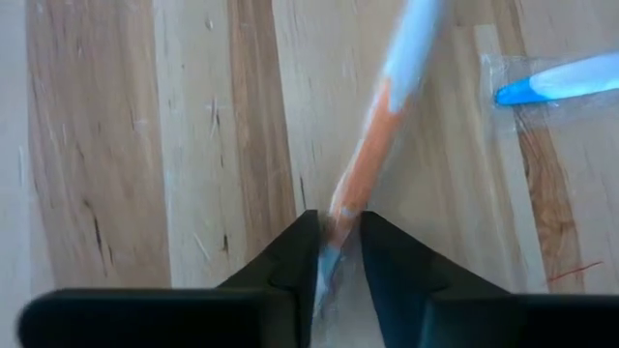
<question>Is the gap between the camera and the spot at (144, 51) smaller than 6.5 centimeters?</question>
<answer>nope</answer>
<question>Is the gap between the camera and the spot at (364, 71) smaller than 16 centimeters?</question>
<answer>yep</answer>
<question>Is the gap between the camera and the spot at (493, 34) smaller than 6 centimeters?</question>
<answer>nope</answer>
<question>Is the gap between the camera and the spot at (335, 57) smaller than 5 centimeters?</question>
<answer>nope</answer>
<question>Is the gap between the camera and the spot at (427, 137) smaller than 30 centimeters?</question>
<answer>yep</answer>
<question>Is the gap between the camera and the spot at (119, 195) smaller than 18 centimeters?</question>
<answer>yep</answer>
